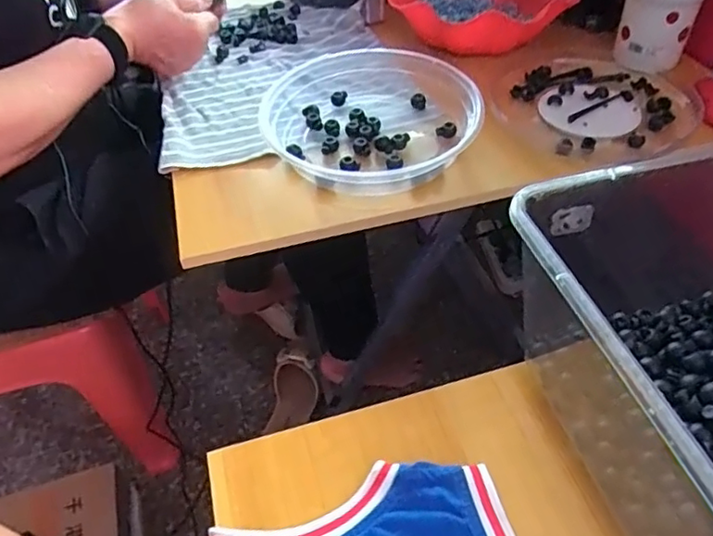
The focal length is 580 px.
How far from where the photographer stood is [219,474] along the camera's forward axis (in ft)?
1.260

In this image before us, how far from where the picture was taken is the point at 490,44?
2.434 feet

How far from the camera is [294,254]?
3.546ft

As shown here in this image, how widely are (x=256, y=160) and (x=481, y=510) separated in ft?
1.235

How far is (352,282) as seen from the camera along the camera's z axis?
3.630ft

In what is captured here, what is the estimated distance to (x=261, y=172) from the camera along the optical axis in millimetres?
569

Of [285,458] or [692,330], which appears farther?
[692,330]

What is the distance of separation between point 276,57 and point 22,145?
35.6 cm

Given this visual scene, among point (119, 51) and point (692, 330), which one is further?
point (119, 51)

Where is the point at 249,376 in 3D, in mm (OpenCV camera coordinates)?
(-187, 190, 1020)

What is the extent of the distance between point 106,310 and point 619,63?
703 mm

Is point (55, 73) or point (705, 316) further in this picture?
point (55, 73)

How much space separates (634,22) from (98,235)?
68.6cm

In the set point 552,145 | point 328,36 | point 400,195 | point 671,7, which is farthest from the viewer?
point 328,36

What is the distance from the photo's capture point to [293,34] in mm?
793

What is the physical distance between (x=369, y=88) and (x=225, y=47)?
0.224 meters

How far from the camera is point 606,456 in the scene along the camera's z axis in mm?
356

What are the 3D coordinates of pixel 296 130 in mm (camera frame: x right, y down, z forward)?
(-62, -144, 610)

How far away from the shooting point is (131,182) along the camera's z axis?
599 mm

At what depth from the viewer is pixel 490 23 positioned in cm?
71.1

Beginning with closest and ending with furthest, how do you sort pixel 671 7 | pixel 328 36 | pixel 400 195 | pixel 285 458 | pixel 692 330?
pixel 285 458, pixel 692 330, pixel 400 195, pixel 671 7, pixel 328 36

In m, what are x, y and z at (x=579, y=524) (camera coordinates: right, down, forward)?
(0.139, 0.160, 0.363)
